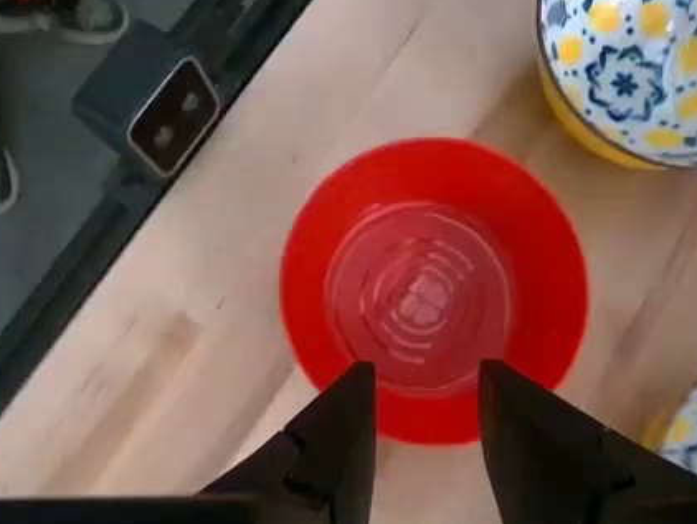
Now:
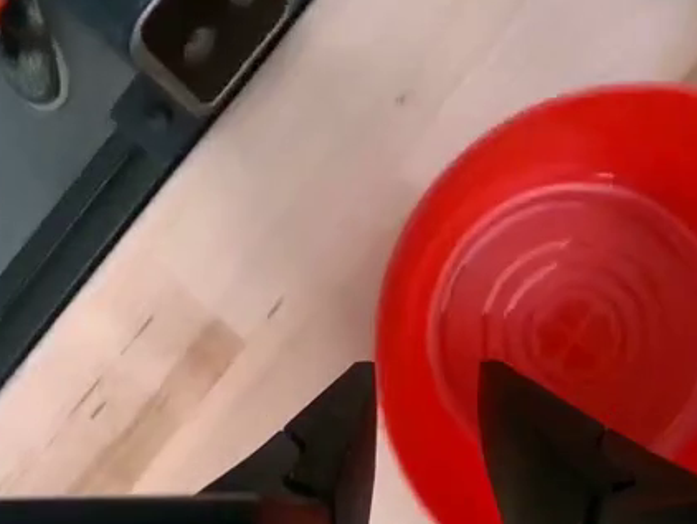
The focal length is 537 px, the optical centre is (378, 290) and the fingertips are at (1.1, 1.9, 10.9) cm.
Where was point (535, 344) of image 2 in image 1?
[392, 305]
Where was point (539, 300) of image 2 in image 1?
[396, 278]
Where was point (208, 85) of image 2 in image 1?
[168, 161]
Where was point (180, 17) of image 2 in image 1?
[151, 121]
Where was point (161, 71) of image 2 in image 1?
[140, 154]
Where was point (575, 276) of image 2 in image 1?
[418, 261]
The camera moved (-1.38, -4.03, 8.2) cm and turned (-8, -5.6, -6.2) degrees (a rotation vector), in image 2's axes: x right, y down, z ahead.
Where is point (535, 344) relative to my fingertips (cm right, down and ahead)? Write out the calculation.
Match in image 1: (392, 305)
Lens distortion: small
Corrected for the turn = (392, 305) rotated by (8, 5.6, 6.2) degrees = (447, 234)
Shift in y = 234 - 344 = -110 px
Pixels from centre = 234 - 290 = -56 px
Depth = (focal length * move down - pixels from centre * move ahead) / shift = (537 * (-4.03) - (-56) * 8.2) / (-110) = (-2164.11 - (-459.2)) / (-110) = -1704.91 / (-110) = 15.5 cm
Right of the camera = (x - centre x) * depth / focal length = (535 - 378) * 15.5 / 537 = 4.5 cm
Down from the camera = (y - centre y) * depth / focal length = (344 - 290) * 15.5 / 537 = 1.6 cm
Offset = (right, down, depth) - fingertips = (4.5, 1.6, 15.5) - (1.1, 1.9, 10.9) = (3.4, -0.3, 4.6) cm
Between the fingers? no
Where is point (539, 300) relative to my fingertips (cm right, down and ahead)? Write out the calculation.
Match in image 1: (396, 278)
Lens distortion: small
Corrected for the turn = (396, 278) rotated by (8, 5.6, 6.2) degrees = (455, 207)
Shift in y = 207 - 300 = -93 px
Pixels from centre = 207 - 290 = -83 px
Depth = (focal length * move down - pixels from centre * move ahead) / shift = (537 * (-4.03) - (-83) * 8.2) / (-93) = (-2164.11 - (-680.6)) / (-93) = -1483.51 / (-93) = 16.0 cm
Right of the camera = (x - centre x) * depth / focal length = (539 - 378) * 16.0 / 537 = 4.8 cm
Down from the camera = (y - centre y) * depth / focal length = (300 - 290) * 16.0 / 537 = 0.3 cm
Offset = (right, down, depth) - fingertips = (4.8, 0.3, 16.0) - (1.1, 1.9, 10.9) = (3.7, -1.6, 5.1) cm
Between the fingers? no
